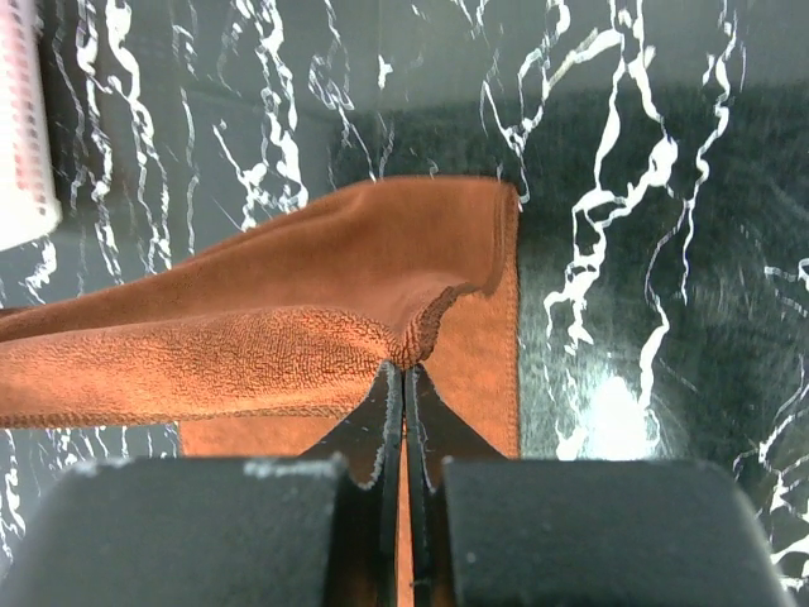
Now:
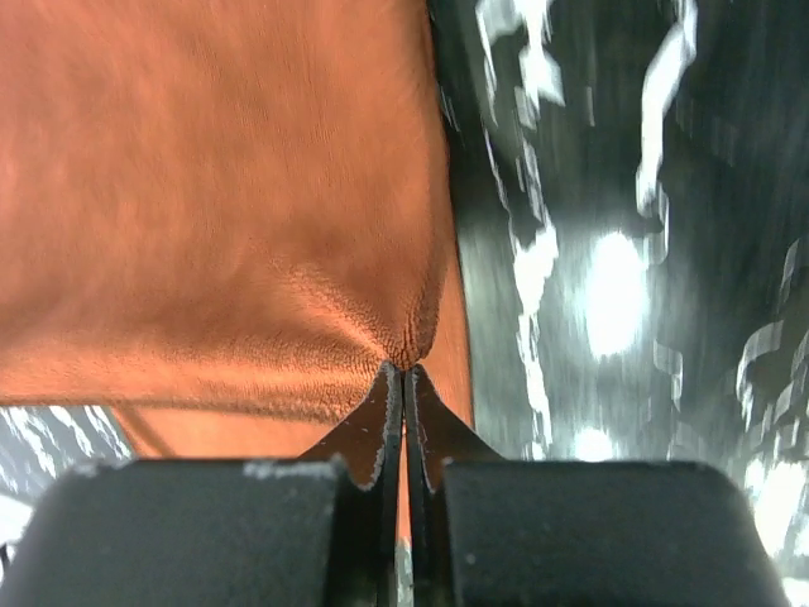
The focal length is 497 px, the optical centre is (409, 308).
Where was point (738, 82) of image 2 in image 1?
[694, 347]
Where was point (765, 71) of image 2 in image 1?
[707, 344]
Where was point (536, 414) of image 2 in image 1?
hidden
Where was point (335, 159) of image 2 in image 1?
[440, 357]
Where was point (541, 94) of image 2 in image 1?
[579, 337]
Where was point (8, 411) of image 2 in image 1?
hidden
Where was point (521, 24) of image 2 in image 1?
[569, 299]
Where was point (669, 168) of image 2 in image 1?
[657, 389]
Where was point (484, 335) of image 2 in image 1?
hidden
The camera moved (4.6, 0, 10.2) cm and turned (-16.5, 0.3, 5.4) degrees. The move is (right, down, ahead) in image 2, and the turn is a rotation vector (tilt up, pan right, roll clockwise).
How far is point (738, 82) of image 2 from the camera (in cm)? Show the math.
Match in image 1: (694, 347)
Lens distortion: small
Corrected for the turn = (694, 347) rotated by (16.5, -0.3, -5.4) degrees = (694, 175)
Disparity in y = 175 - 82 = 93 px
Pixels from centre = 175 - 308 = -133 px
Depth = (focal length · move down - pixels from centre · move ahead) / disparity = (497 · 0 - (-133) · 10.2) / 93 = (0 - (-1356.6)) / 93 = 1356.6 / 93 = 14.6 cm
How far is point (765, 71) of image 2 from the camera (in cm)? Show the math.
Match in image 1: (707, 344)
Lens distortion: small
Corrected for the turn = (707, 344) rotated by (16.5, -0.3, -5.4) degrees = (707, 170)
Disparity in y = 170 - 71 = 99 px
Pixels from centre = 170 - 308 = -138 px
Depth = (focal length · move down - pixels from centre · move ahead) / disparity = (497 · 0 - (-138) · 10.2) / 99 = (0 - (-1407.6)) / 99 = 1407.6 / 99 = 14.2 cm
